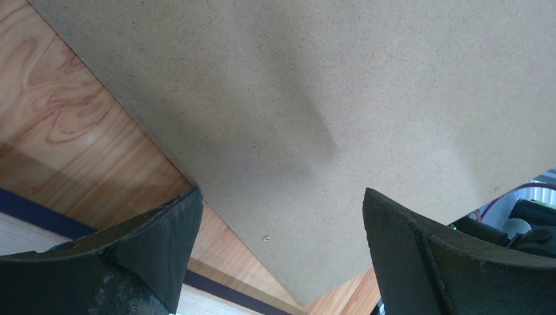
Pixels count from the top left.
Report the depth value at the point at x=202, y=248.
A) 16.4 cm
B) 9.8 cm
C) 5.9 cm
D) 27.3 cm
A
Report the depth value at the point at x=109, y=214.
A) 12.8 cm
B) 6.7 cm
A
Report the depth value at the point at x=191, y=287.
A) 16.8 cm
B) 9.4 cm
A
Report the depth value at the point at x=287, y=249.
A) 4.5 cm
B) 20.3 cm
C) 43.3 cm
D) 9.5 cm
B
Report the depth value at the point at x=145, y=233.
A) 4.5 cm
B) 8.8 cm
B
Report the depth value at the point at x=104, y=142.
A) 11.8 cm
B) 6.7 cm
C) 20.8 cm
A
